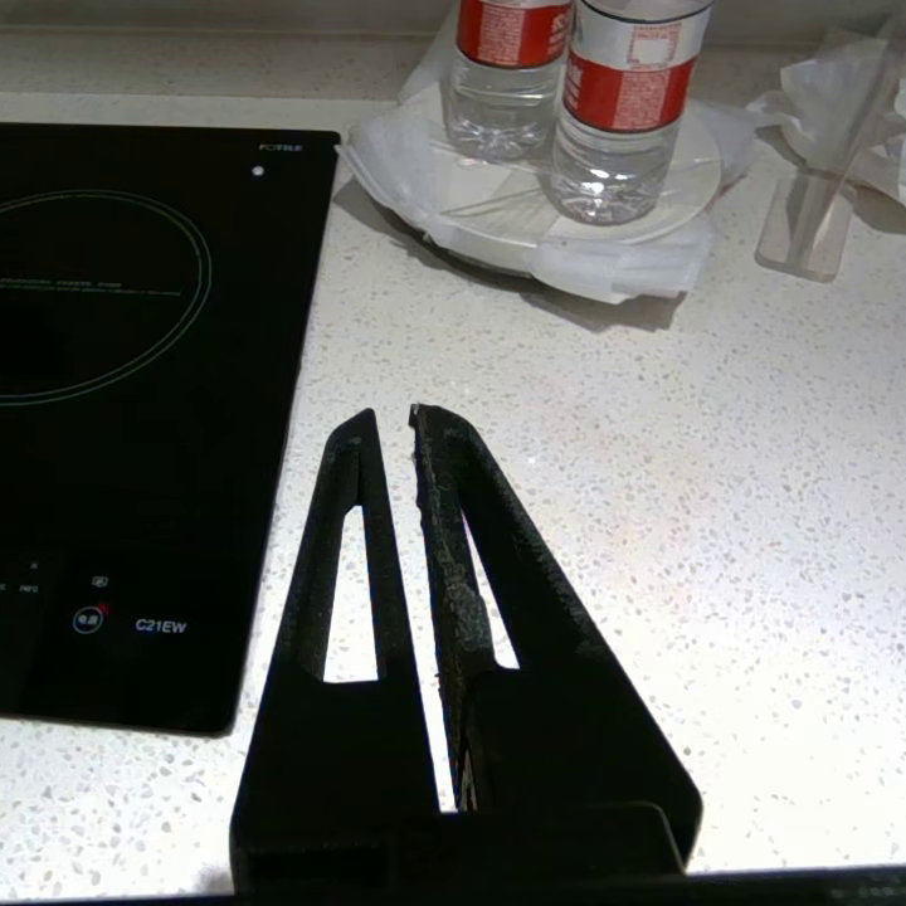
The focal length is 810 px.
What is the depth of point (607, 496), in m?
0.38
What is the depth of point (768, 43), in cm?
56.3
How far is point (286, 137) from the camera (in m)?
0.57
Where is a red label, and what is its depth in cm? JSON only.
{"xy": [628, 102], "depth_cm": 39.8}
